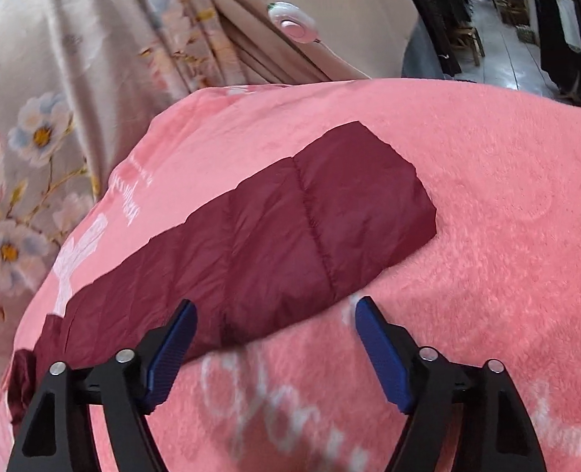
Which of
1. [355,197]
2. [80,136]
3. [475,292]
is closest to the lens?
[475,292]

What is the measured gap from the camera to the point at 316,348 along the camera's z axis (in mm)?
113

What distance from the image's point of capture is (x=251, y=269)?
14.3 centimetres

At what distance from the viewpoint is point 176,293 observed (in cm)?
17.9

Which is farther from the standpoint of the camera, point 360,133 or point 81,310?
point 81,310

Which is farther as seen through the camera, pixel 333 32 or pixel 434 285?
pixel 333 32

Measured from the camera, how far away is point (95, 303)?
0.232m

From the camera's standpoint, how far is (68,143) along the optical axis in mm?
406

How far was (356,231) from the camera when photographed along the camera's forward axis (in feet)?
0.397

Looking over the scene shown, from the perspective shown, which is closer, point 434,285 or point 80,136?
point 434,285

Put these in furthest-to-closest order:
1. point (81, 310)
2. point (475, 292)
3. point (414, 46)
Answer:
point (414, 46) → point (81, 310) → point (475, 292)

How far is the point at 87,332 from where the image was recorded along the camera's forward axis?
0.671 ft

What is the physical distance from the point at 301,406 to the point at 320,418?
11 millimetres

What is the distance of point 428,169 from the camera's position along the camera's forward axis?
0.145 metres

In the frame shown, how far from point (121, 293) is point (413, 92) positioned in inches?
14.20

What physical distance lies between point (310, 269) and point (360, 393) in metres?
0.062

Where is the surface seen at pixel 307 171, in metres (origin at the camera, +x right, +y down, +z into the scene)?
(0.012, -0.044, 0.175)

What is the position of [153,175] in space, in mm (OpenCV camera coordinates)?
(-251, -112, 419)

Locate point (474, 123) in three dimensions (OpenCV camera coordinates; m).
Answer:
(0.142, -0.085, 0.146)

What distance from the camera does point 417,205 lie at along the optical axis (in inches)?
4.50

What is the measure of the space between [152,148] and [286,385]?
55.4cm

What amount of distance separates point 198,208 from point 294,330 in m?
0.181

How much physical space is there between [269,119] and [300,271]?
0.260 m
